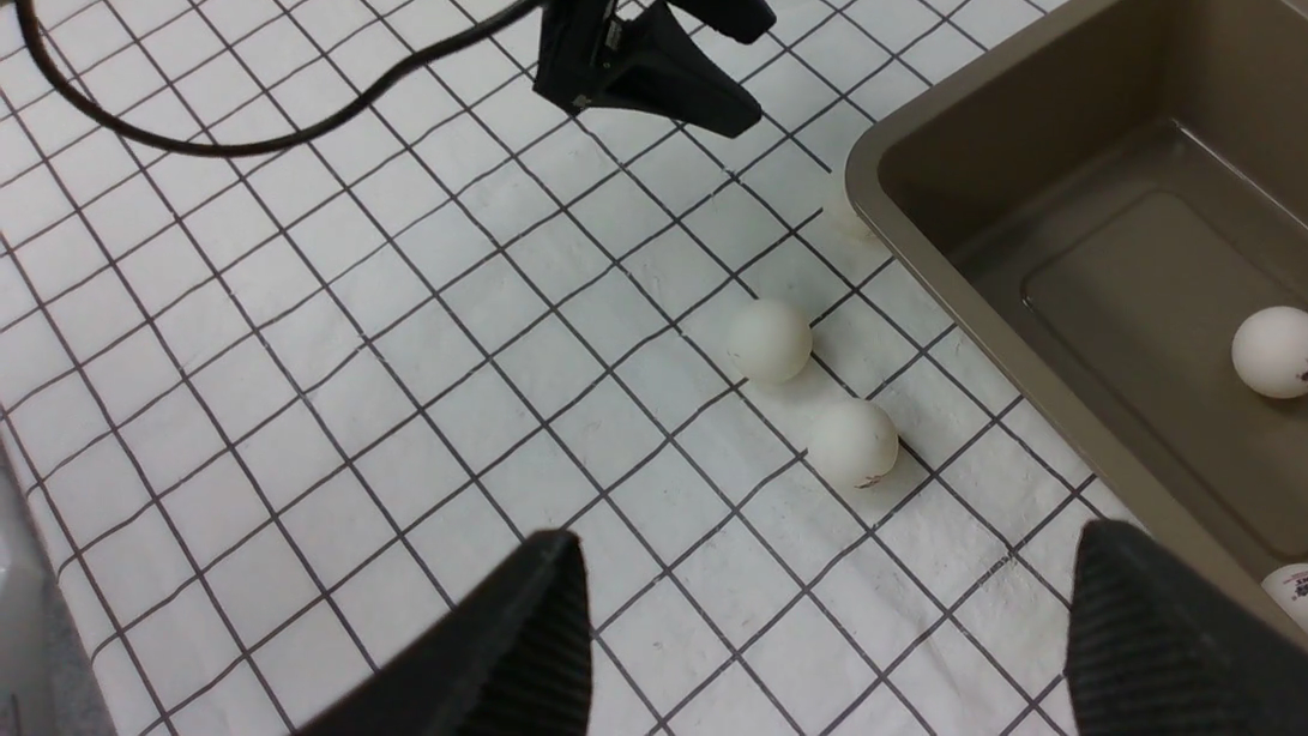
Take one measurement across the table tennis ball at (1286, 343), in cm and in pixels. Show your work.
Actual size ~ 4.0 cm
Edges: (1261, 394), (1302, 311)
Size in the image = sqrt((1302 - 1261)**2 + (394 - 311)**2) = 93 px
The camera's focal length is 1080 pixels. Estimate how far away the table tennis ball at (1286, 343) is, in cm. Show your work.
Depth = focal length * actual size / size in the image = 1080 * 4.0 / 93 = 46.5 cm
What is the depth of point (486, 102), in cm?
62.0
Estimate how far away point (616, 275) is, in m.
0.56
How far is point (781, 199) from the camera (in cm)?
57.3
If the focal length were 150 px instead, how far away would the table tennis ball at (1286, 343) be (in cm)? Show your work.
Depth = focal length * actual size / size in the image = 150 * 4.0 / 93 = 6.5 cm
